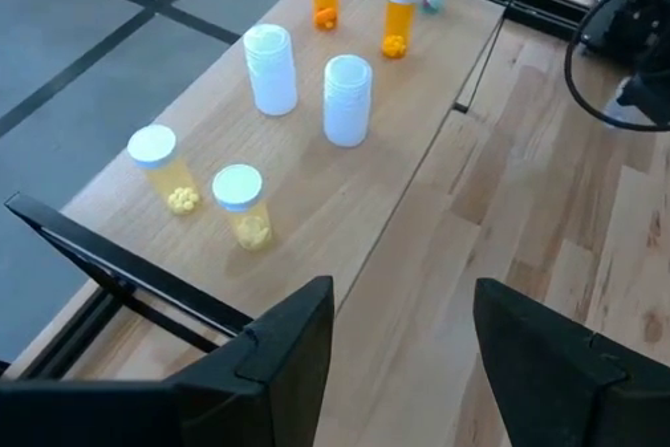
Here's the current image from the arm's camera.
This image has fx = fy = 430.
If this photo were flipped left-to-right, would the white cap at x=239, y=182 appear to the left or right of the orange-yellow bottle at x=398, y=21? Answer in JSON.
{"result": "right"}
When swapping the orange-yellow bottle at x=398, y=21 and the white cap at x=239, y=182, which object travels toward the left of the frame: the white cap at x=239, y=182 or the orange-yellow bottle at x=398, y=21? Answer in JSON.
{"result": "the orange-yellow bottle"}
